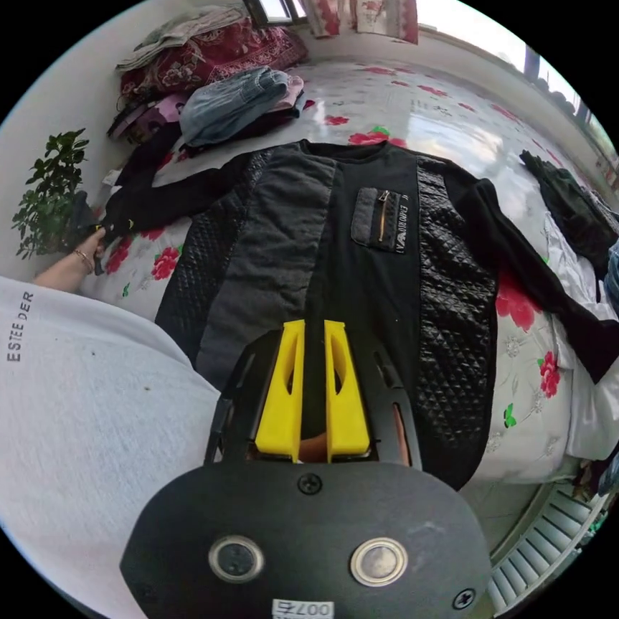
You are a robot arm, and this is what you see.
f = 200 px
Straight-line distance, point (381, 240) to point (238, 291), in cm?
Approximately 29.5 centimeters.
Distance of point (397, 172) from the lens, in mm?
Approximately 416 millimeters.
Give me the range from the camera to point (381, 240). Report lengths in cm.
The depth is 36.6 centimeters.
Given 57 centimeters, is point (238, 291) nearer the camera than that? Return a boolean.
True
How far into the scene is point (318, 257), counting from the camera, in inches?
That's 14.8 inches.
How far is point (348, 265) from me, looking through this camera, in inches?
It's 14.2 inches away.
